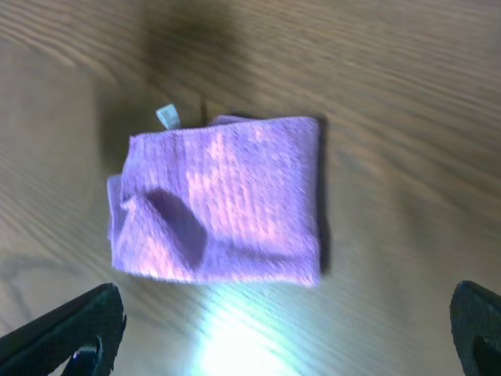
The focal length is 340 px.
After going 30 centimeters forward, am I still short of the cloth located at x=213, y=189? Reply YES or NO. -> NO
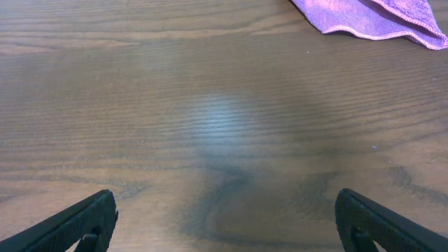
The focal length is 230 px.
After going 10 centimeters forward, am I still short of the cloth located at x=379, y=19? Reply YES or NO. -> YES
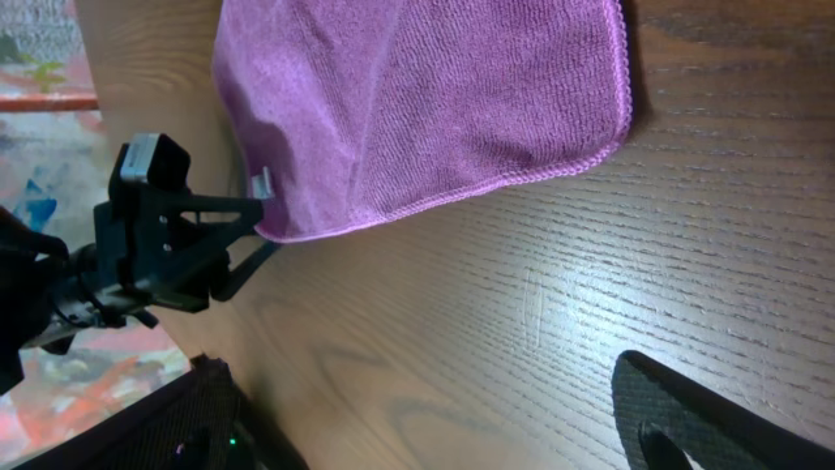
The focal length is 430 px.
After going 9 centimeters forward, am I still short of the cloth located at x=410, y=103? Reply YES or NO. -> YES
